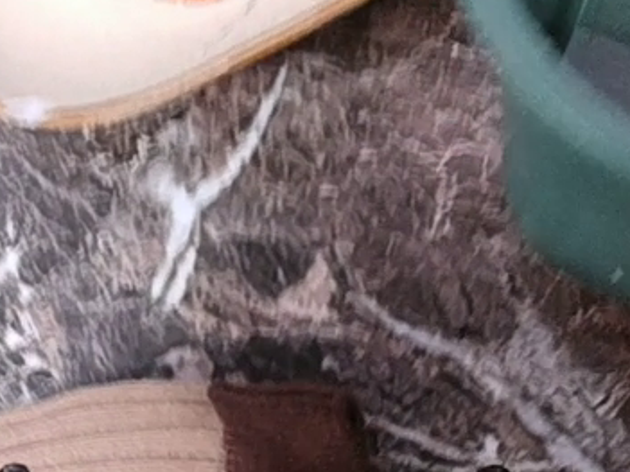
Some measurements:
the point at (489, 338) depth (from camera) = 12 cm
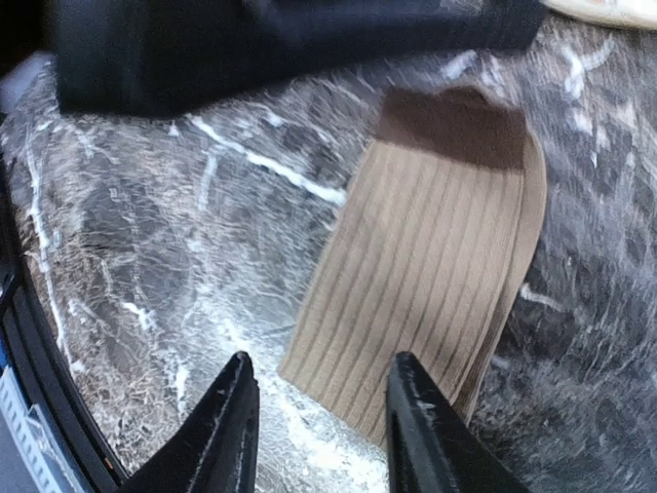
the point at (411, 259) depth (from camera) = 16 cm
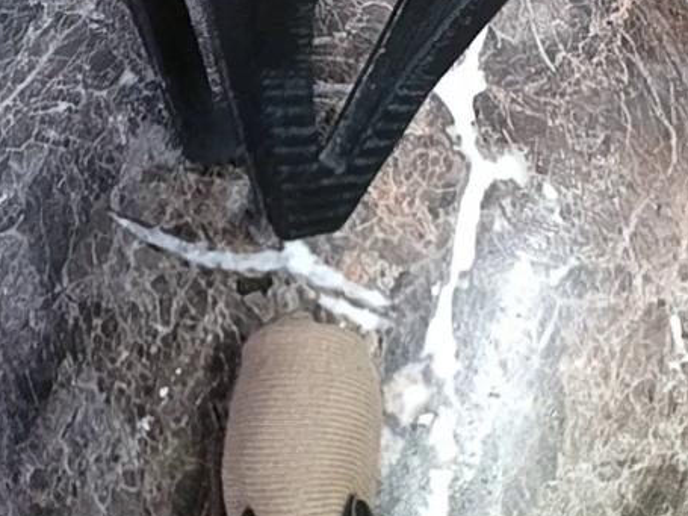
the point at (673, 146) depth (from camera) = 15 cm
